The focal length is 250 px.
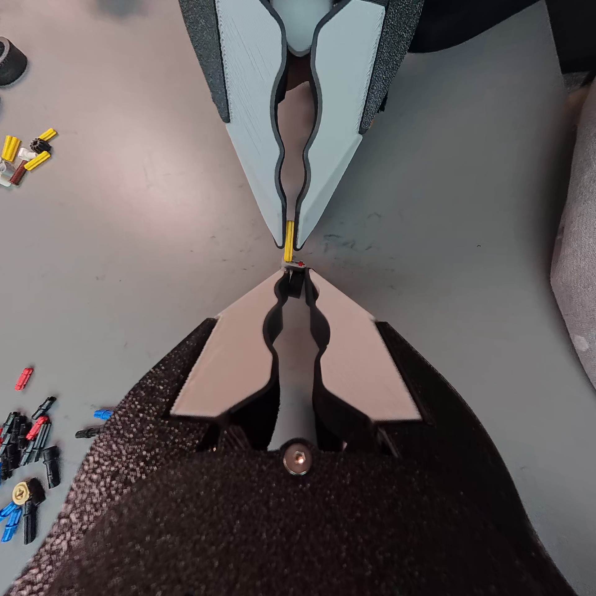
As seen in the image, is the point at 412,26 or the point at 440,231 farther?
the point at 440,231

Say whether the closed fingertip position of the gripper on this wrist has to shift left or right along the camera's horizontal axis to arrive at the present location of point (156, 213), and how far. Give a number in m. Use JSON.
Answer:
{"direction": "left", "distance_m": 0.111}

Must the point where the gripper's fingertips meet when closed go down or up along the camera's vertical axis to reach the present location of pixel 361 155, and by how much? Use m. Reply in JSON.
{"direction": "up", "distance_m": 0.089}

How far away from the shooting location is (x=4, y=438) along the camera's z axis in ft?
0.55

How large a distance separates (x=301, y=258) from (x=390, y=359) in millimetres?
107

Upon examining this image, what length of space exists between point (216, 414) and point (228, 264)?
0.13m

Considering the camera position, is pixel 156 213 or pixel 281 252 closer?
pixel 281 252

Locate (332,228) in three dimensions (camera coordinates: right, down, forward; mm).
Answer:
(24, -48, 174)

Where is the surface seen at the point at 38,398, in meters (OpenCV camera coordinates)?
(-0.183, 0.071, 0.176)

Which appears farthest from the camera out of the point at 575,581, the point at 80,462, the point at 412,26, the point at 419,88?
the point at 419,88

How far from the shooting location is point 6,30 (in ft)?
0.88

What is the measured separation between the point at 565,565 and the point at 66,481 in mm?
282

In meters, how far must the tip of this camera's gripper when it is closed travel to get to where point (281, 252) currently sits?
0.03

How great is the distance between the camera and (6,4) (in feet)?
0.91

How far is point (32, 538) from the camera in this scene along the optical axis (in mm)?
154

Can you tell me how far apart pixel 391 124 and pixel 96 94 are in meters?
0.27

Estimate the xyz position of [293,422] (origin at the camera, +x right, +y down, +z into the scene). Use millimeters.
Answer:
(-3, 75, 152)

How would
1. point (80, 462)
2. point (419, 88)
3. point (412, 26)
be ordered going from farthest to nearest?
1. point (419, 88)
2. point (80, 462)
3. point (412, 26)

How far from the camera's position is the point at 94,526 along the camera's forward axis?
0.04 meters

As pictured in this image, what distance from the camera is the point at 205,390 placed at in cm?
7.0

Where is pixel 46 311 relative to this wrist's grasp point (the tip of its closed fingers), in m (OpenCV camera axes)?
(-0.192, 0.025, 0.038)

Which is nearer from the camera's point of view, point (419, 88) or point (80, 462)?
point (80, 462)

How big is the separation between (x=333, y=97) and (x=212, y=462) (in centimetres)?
13.7

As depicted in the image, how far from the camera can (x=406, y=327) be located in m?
0.15

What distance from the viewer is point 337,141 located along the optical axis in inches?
4.57

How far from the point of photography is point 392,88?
0.622 feet

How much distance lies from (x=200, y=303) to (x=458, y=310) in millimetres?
168
